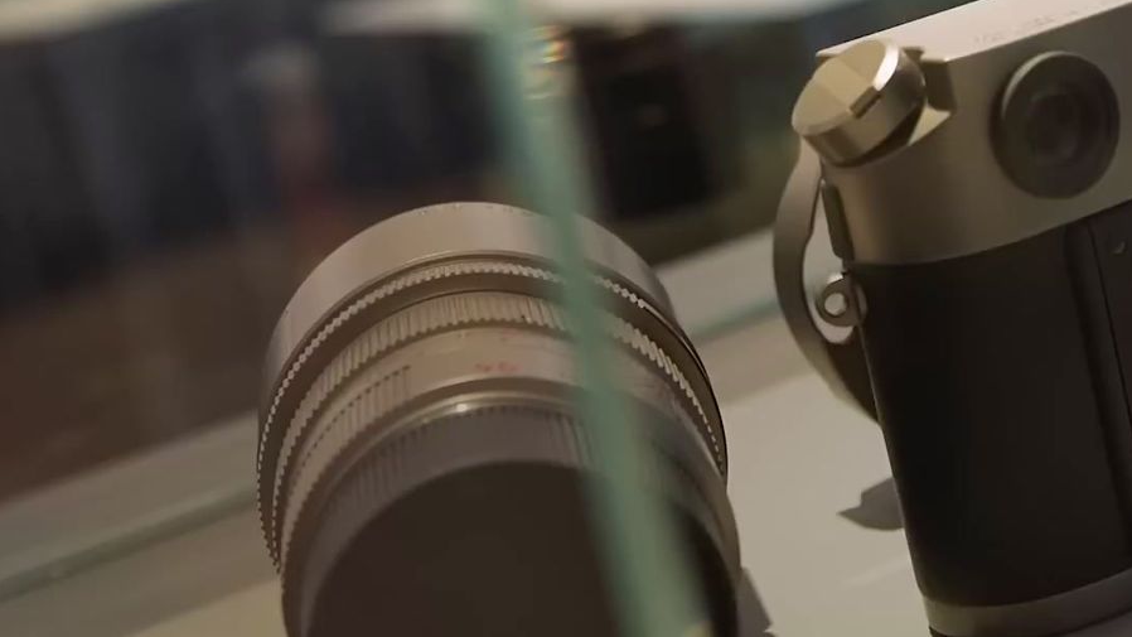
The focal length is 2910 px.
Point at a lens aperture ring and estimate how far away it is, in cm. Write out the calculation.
Location: (398, 389)
Opposite edges: (270, 421), (644, 333)
Size in pixels = sqrt((644 - 270)^2 + (421 - 333)^2) = 384 px
True size: about 4.8 cm
Depth = focal length * true size / size in pixels = 2910 * 4.8 / 384 = 36.4 cm
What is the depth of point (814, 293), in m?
0.393
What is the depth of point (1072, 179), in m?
0.363
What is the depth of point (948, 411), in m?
0.365
